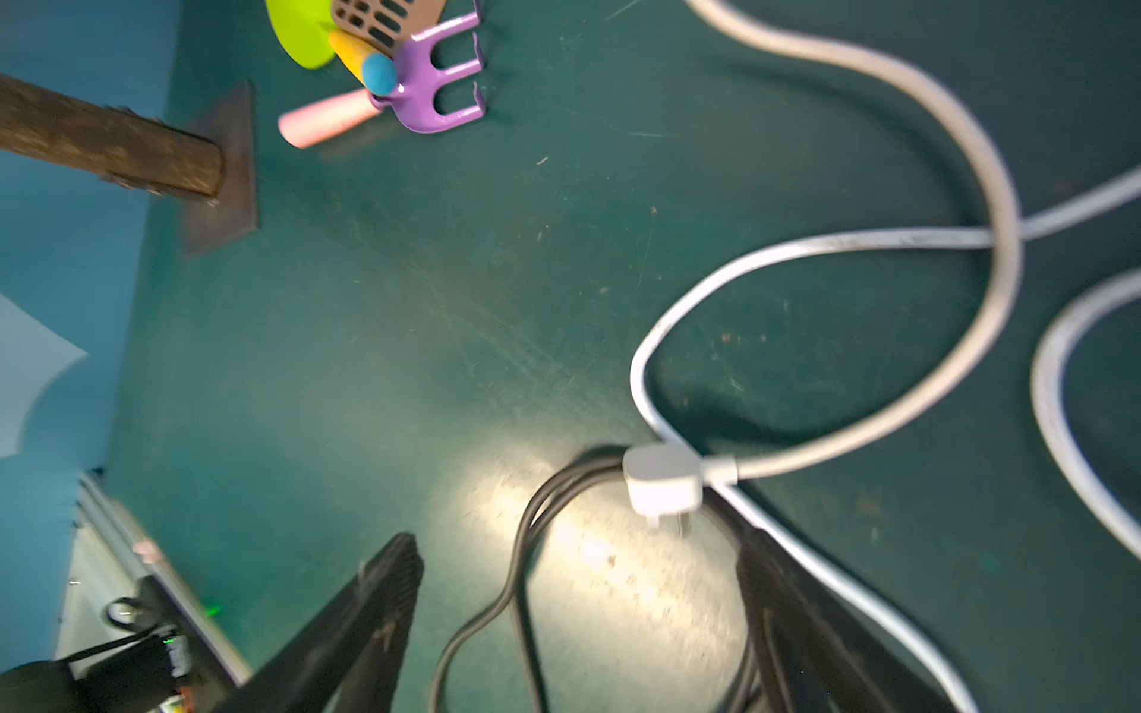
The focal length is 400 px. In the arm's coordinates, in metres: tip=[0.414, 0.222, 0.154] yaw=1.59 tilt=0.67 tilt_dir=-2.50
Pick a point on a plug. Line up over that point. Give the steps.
Plug: at (663, 485)
Where the gripper would land: (664, 464)
Offset right in the picture ≈ 0.001 m
Offset up in the picture ≈ -0.007 m
Picture right, in the arm's axes = (cos(yaw), sin(yaw)) = (cos(1.59), sin(1.59)) = (-0.019, 1.000)
Picture up, in the arm's axes = (-sin(yaw), cos(yaw)) = (-1.000, -0.019)
Move = offset right × picture right + offset up × picture up = 0.001 × (-0.019, 1.000) + (-0.007) × (-1.000, -0.019) = (0.007, 0.001) m
New position = tip + move = (0.414, 0.222) + (0.007, 0.001) = (0.421, 0.223) m
Length of the move = √(0.007² + 0.001²) = 0.007 m
Lined up before moving (within 0.02 m)? 0.007 < 0.02, so yes
